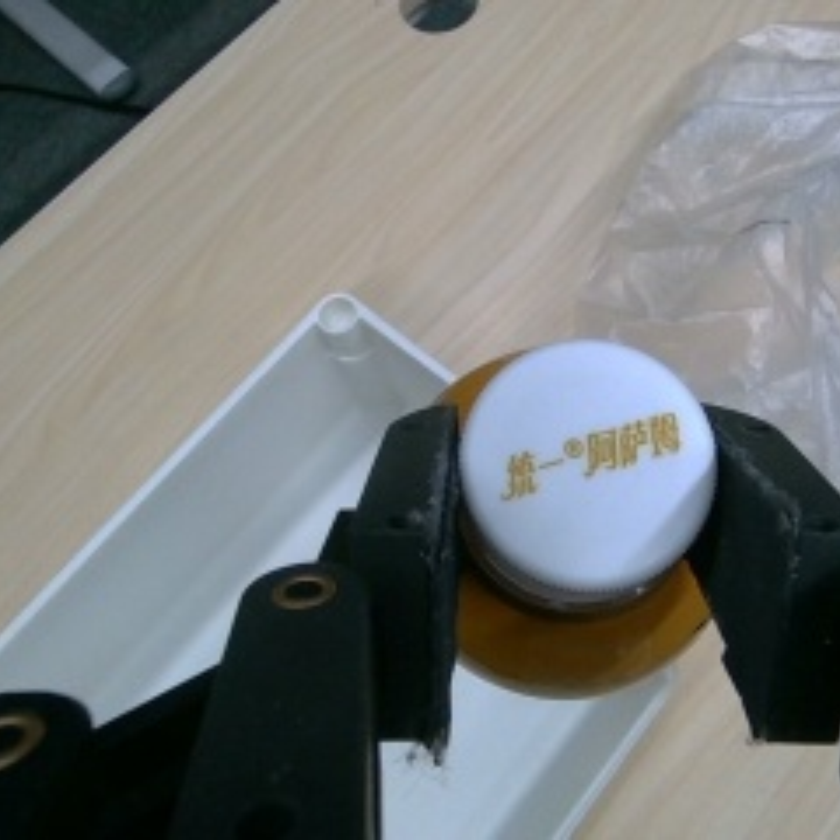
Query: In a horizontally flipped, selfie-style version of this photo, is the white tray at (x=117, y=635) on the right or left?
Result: right
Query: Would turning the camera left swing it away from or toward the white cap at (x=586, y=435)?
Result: away from
